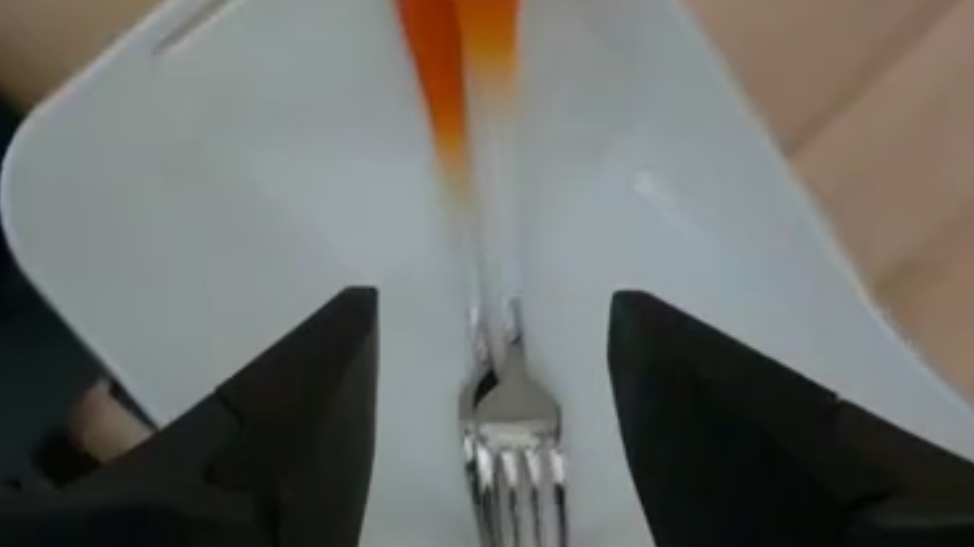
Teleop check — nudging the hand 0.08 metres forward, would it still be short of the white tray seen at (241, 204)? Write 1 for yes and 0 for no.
1
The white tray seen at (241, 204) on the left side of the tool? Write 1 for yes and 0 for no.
1
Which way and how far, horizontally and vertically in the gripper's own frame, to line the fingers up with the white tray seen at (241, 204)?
left 0.064 metres, down 0.033 metres
